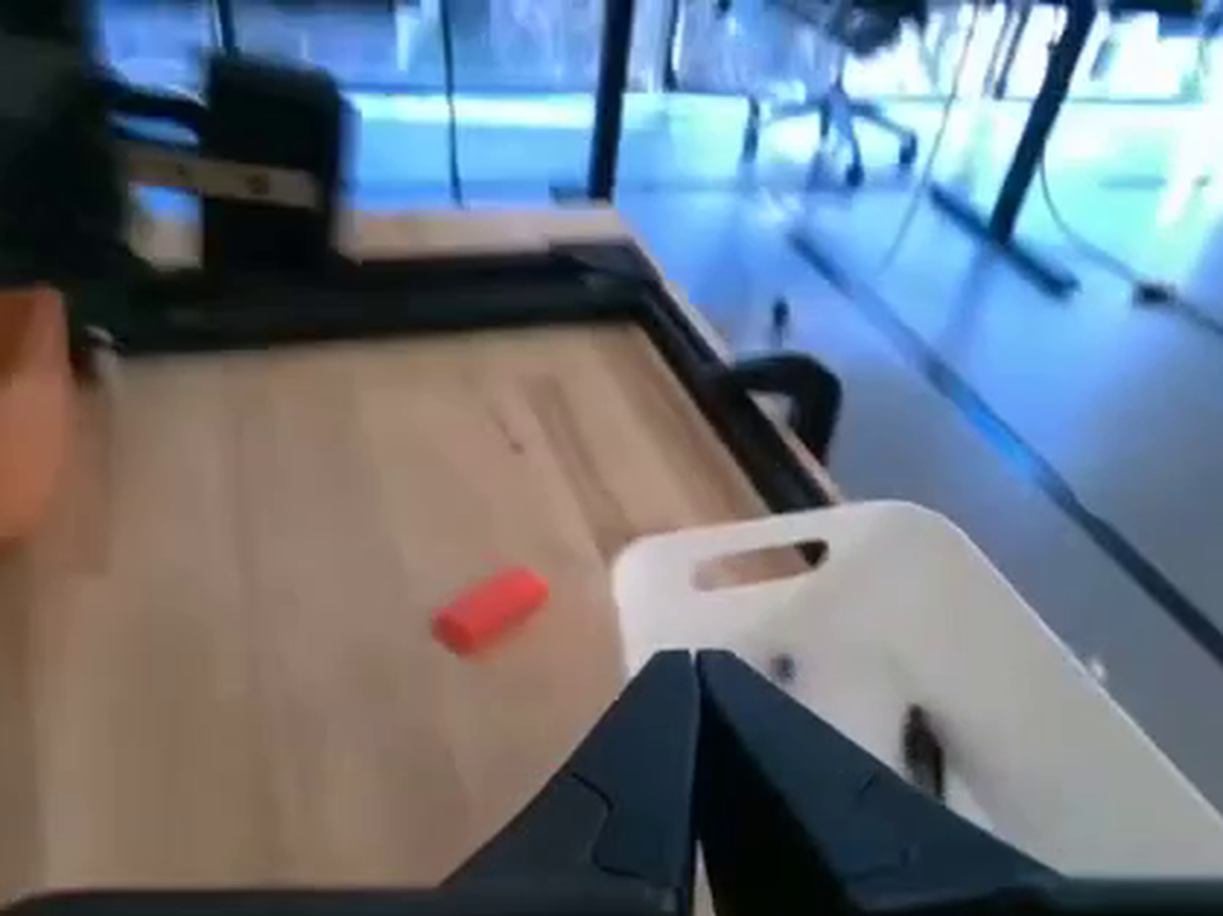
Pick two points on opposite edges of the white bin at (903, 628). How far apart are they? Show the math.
True size: about 17.4 cm
Opposite edges: (664, 535), (1190, 782)
Apparent size = sqrt((1190 - 664)^2 + (782 - 535)^2) = 581 px
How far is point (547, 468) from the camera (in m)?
0.484
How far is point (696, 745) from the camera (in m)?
0.081
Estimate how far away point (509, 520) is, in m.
0.449
